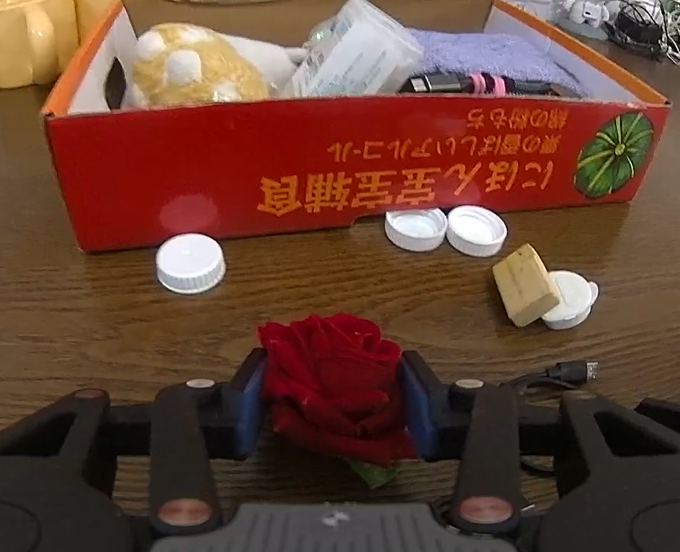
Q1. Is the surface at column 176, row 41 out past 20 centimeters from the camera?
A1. Yes

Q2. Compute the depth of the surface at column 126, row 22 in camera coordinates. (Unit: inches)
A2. 12.7 inches

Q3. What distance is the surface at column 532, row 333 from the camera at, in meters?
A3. 0.208 meters

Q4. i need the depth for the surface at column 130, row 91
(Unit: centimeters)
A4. 28.3 centimeters

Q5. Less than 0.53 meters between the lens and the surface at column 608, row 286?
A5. Yes

